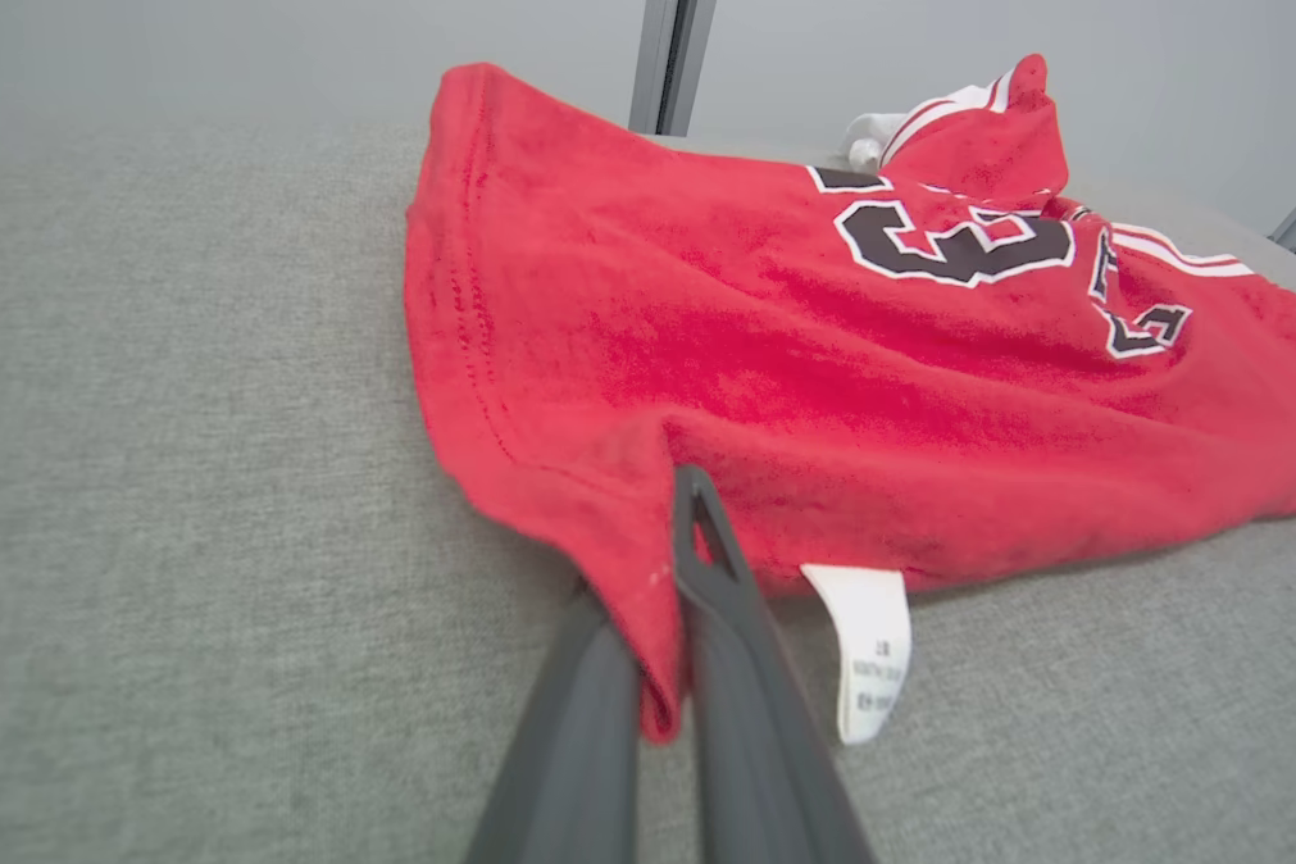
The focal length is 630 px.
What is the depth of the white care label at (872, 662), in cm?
11.6
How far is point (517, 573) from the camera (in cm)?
13.2
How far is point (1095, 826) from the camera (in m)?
0.122
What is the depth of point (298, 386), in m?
0.155
